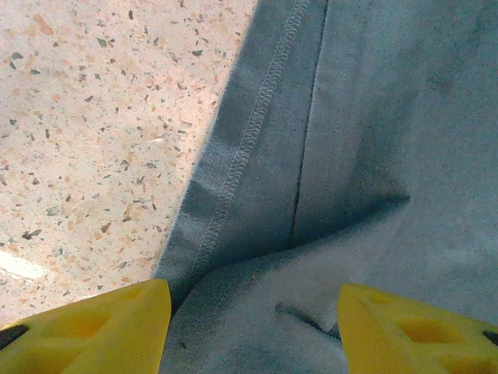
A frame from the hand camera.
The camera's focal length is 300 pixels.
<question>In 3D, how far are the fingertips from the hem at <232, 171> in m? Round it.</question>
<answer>That's about 0.06 m.</answer>
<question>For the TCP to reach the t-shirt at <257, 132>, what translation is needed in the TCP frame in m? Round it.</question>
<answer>0.00 m to the right, 0.03 m up and 0.07 m forward to get there.</answer>
